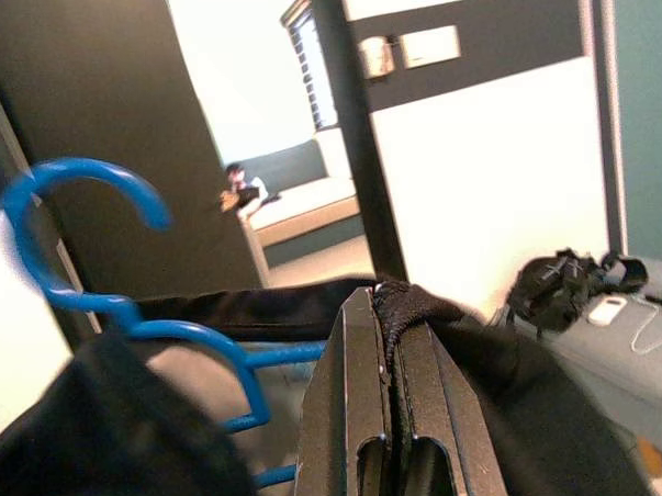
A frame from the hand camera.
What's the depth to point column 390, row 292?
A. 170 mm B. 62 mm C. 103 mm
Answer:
C. 103 mm
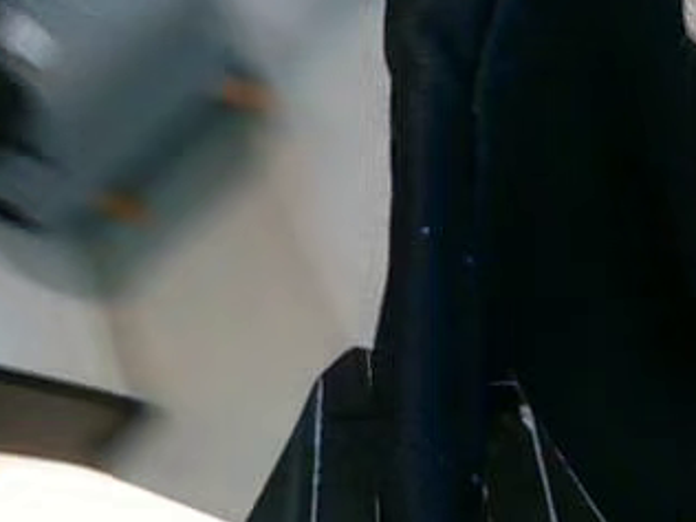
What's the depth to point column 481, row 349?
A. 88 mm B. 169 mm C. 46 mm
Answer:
A. 88 mm
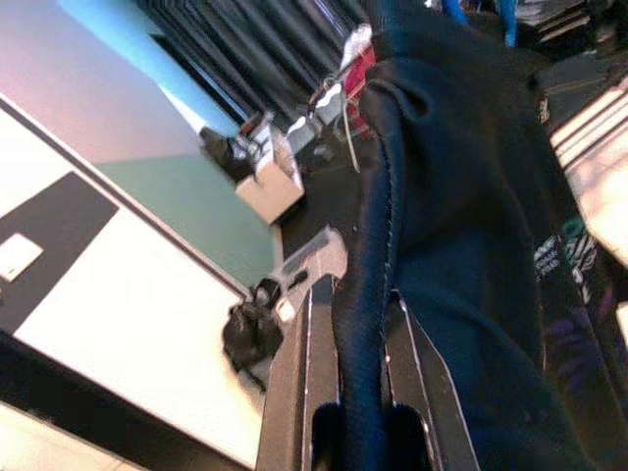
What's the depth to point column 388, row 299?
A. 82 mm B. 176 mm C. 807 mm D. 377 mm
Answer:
A. 82 mm
